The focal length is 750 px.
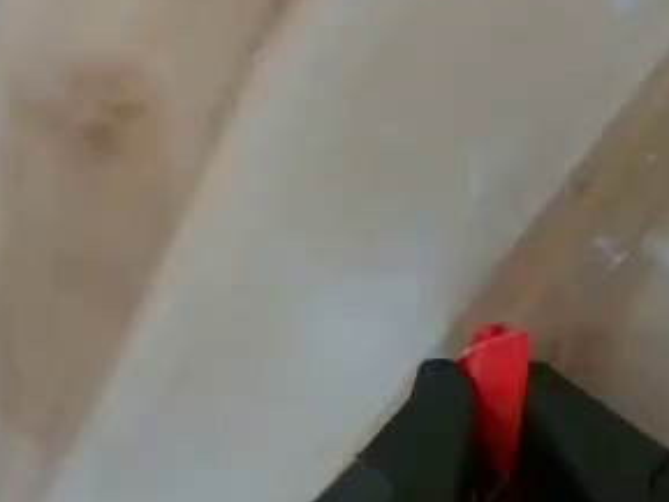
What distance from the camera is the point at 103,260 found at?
0.133 m

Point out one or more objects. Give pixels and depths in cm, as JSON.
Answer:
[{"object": "red candy", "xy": [489, 378], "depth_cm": 9.7}]

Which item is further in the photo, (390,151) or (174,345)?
(174,345)

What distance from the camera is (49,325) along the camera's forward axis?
143 mm

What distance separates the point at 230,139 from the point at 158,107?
0.039ft

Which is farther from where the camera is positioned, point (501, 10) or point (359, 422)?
point (359, 422)

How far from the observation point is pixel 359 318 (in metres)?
0.123

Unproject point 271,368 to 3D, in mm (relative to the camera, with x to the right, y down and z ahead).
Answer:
(-10, 21, 133)

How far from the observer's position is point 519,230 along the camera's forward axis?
10.9 centimetres

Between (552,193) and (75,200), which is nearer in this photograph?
(552,193)

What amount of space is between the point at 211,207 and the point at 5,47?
39 millimetres

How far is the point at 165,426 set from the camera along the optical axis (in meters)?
0.146

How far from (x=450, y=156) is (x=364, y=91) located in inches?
0.60

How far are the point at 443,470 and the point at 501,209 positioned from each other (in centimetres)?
4.8

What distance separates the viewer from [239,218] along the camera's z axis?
122 millimetres

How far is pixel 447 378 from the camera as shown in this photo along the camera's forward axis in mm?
98

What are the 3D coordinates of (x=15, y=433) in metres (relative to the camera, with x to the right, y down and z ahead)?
(-0.063, 0.037, 0.157)

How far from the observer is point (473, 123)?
0.105m
